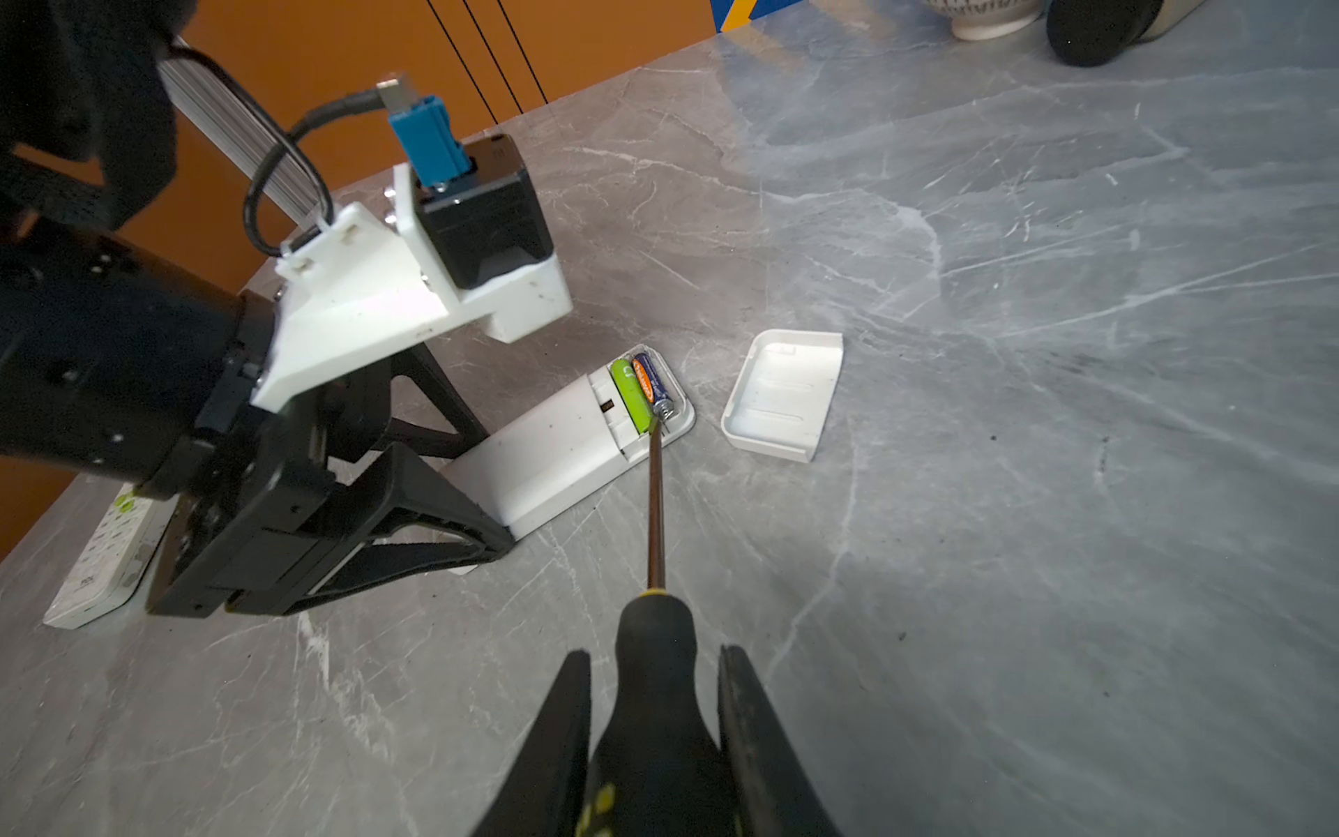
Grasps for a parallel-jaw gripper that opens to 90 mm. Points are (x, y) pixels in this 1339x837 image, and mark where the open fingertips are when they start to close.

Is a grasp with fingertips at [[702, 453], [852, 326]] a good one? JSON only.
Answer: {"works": false, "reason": "blocked"}

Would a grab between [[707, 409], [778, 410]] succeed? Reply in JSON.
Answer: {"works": false, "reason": "blocked"}

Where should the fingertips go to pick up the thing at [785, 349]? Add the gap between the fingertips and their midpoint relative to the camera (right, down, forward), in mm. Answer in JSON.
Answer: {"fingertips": [[736, 342], [805, 393]], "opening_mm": 45, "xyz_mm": [51, -17, 211]}

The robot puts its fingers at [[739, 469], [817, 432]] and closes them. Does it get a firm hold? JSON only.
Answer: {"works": false, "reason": "slips"}

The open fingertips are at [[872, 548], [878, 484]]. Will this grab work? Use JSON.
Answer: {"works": false, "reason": "misses"}

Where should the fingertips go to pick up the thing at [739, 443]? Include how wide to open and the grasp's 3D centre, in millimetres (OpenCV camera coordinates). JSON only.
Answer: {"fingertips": [[761, 487], [779, 428]], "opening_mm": 26, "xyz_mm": [46, 19, 186]}

